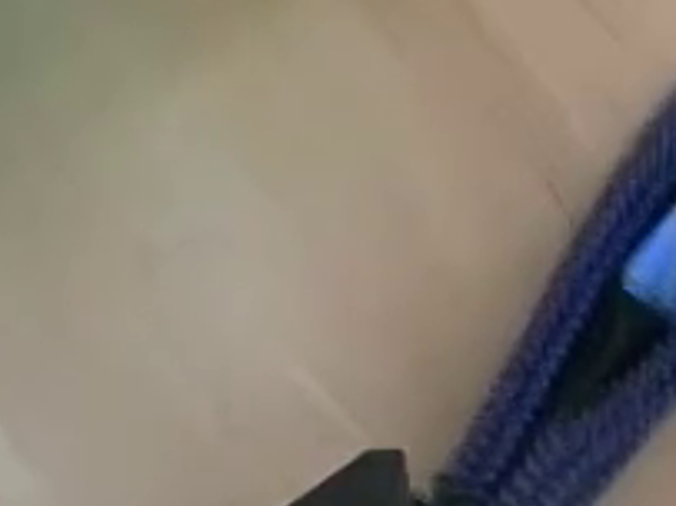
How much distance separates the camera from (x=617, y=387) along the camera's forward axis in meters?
0.141

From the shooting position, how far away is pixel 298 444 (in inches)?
6.21

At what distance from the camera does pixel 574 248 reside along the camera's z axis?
0.147 metres

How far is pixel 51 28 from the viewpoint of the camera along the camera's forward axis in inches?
6.57

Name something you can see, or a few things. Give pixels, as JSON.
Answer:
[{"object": "folded blue USB cable", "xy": [624, 334]}]

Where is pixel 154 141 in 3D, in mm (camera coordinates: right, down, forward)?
(-26, -16, 163)

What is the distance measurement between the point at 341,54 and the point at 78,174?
42 millimetres

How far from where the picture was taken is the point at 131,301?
0.533 feet

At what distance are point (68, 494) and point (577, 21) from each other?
10.1 cm

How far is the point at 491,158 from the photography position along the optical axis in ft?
0.512

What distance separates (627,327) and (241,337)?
0.056 m

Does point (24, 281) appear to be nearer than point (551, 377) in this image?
No

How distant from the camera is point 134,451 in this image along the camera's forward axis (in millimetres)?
161

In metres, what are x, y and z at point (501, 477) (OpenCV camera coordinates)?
(0.022, 0.030, 0.143)

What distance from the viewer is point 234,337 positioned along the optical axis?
0.525ft
